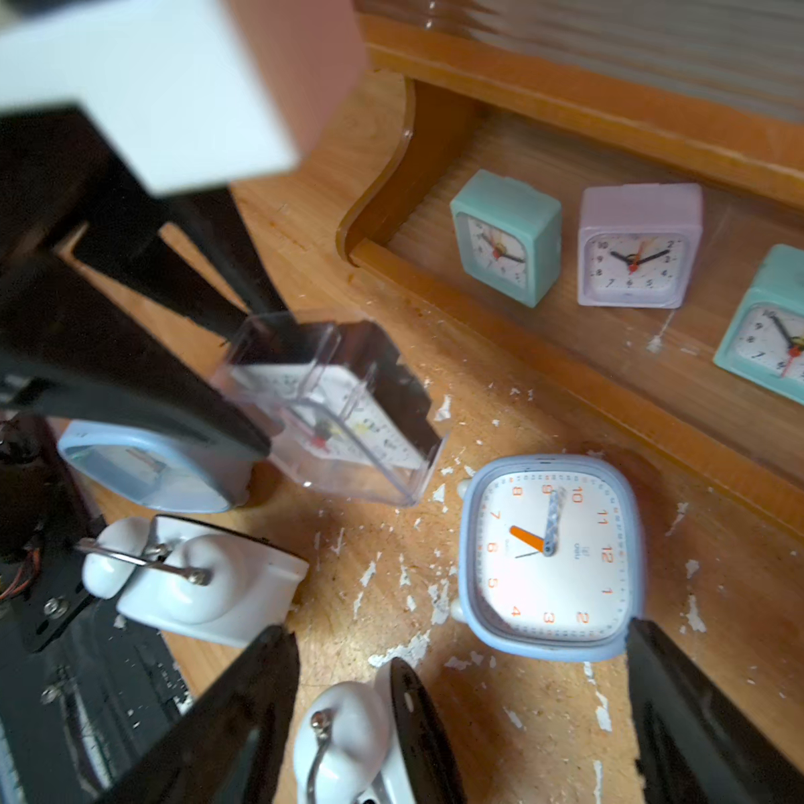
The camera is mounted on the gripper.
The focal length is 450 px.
If this photo were mirrored top-to-bottom, would the light-blue clock at (505, 216) appear on the right or left of the whitish-lilac cube clock at (640, 222)?

left

Told to pick the object farther right in the photo, which should the robot choose: the light-blue clock at (505, 216) or the whitish-lilac cube clock at (640, 222)?

the whitish-lilac cube clock

